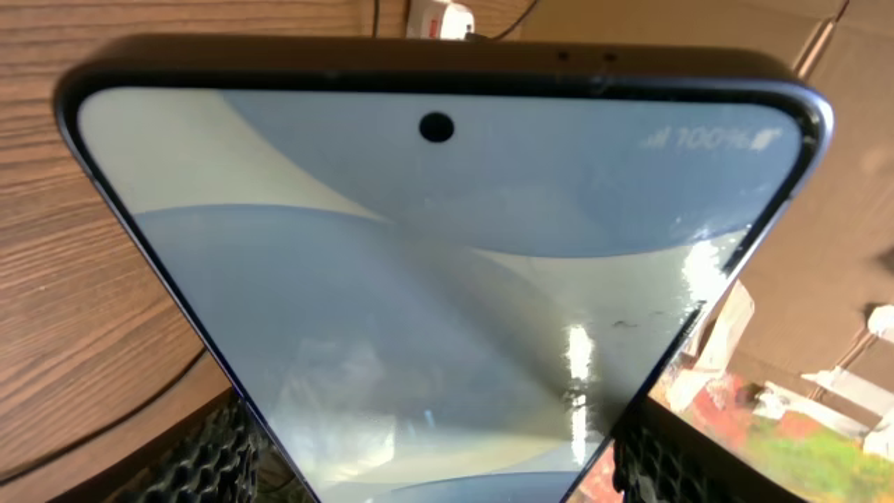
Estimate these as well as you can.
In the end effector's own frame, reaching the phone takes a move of 1mm right, 50mm up and 18mm back.
